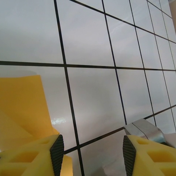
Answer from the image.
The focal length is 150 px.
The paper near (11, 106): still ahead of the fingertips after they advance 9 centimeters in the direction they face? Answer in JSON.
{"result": false}
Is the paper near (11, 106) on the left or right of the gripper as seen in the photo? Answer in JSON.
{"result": "left"}
